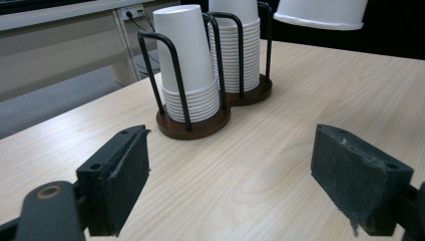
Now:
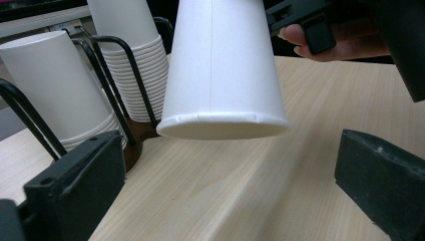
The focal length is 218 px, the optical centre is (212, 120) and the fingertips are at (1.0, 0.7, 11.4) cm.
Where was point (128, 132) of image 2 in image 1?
[225, 96]
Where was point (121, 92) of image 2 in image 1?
[223, 63]
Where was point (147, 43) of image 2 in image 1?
[251, 23]
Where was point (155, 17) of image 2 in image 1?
[259, 2]
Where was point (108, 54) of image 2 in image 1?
[221, 29]
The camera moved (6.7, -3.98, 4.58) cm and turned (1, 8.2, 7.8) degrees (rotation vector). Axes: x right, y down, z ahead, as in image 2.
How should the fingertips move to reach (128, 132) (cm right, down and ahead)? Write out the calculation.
Same point in image 1: (225, 96)
Lens distortion: small
Without the rotation = (225, 96) rotated by (-1, -8.2, -7.8) degrees = (191, 100)
Disparity in x = 191 - 128 = 63 px
Pixels from centre = 191 - 212 = -21 px
Depth = (focal length * move right - pixels from centre * move ahead) / disparity = (218 * 6.7 - (-21) * 4.58) / 63 = (1460.6 - (-96.18)) / 63 = 1556.78 / 63 = 24.7 cm
Right of the camera = (x - centre x) * depth / focal length = (128 - 212) * 24.7 / 218 = -9.5 cm
Down from the camera = (y - centre y) * depth / focal length = (132 - 120) * 24.7 / 218 = 1.4 cm
Offset = (right, down, depth) - fingertips = (-9.5, 1.4, 24.7) - (1.0, 0.7, 11.4) = (-10.5, 0.7, 13.3) cm
Would closing now pinch that exact spot? no
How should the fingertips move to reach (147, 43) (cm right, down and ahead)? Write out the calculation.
Same point in image 1: (251, 23)
Lens distortion: small
Without the rotation = (251, 23) rotated by (-1, -8.2, -7.8) degrees = (206, 26)
Disparity in x = 206 - 147 = 59 px
Pixels from centre = 206 - 212 = -6 px
Depth = (focal length * move right - pixels from centre * move ahead) / disparity = (218 * 6.7 - (-6) * 4.58) / 59 = (1460.6 - (-27.48)) / 59 = 1488.08 / 59 = 25.2 cm
Right of the camera = (x - centre x) * depth / focal length = (147 - 212) * 25.2 / 218 = -7.5 cm
Down from the camera = (y - centre y) * depth / focal length = (43 - 120) * 25.2 / 218 = -8.9 cm
Offset = (right, down, depth) - fingertips = (-7.5, -8.9, 25.2) - (1.0, 0.7, 11.4) = (-8.5, -9.6, 13.8) cm
Would closing now pinch that exact spot? no
